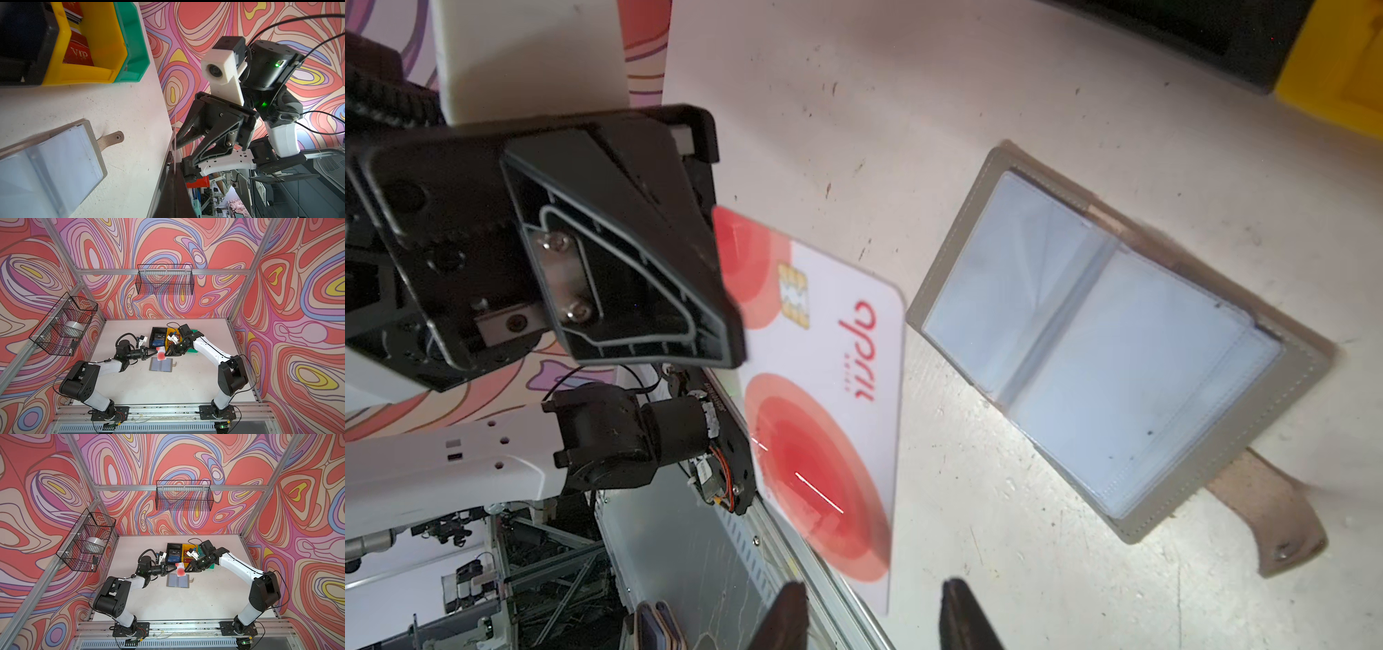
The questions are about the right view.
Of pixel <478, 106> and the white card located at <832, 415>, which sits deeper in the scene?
pixel <478, 106>

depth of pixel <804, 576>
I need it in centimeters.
39.9 cm

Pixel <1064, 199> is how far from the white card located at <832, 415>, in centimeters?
17.1 cm

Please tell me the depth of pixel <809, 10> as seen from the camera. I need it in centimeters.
34.3 cm

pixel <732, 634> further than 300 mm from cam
yes

